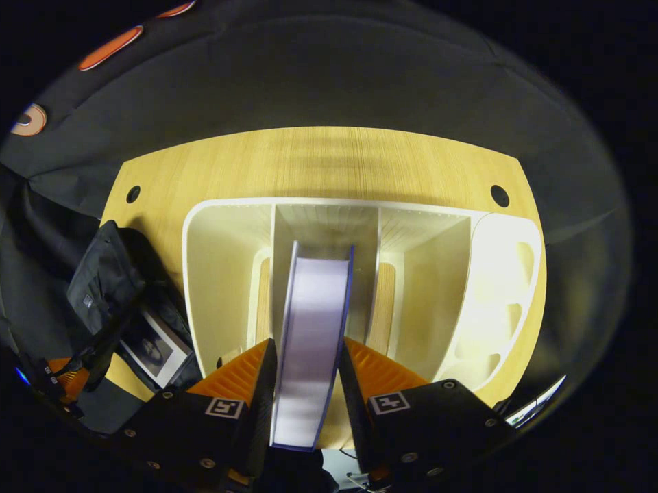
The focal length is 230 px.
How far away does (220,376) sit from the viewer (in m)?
0.08

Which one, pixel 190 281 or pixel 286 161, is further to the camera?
pixel 286 161

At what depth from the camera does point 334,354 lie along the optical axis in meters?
0.11

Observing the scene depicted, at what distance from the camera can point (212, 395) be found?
2.56 inches

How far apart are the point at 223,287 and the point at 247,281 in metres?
0.07

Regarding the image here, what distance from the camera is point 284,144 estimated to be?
0.39 m

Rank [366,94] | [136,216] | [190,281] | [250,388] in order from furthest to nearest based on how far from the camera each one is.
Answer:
[136,216] > [366,94] > [190,281] > [250,388]

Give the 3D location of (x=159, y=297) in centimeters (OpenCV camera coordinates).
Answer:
(-28.9, 10.0, 28.9)

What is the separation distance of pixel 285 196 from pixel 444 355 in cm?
34.4

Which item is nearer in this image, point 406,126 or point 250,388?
point 250,388

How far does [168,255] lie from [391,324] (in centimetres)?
42.3

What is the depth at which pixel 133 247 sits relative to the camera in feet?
0.99

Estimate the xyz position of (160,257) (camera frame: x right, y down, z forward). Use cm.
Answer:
(-33.0, 2.2, 34.4)

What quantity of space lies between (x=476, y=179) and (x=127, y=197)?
824 millimetres

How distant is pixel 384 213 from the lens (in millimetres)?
173

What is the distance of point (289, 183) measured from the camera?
367 mm

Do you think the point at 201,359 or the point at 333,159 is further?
the point at 333,159

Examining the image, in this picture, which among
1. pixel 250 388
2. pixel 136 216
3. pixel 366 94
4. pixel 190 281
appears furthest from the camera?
pixel 136 216

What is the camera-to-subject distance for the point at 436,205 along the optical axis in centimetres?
35.5

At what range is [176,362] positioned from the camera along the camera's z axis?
10.02 inches

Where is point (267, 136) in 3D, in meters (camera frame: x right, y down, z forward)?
(-0.118, -0.260, 0.391)

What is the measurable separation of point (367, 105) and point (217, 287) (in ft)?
1.30

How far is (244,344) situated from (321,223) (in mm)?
255
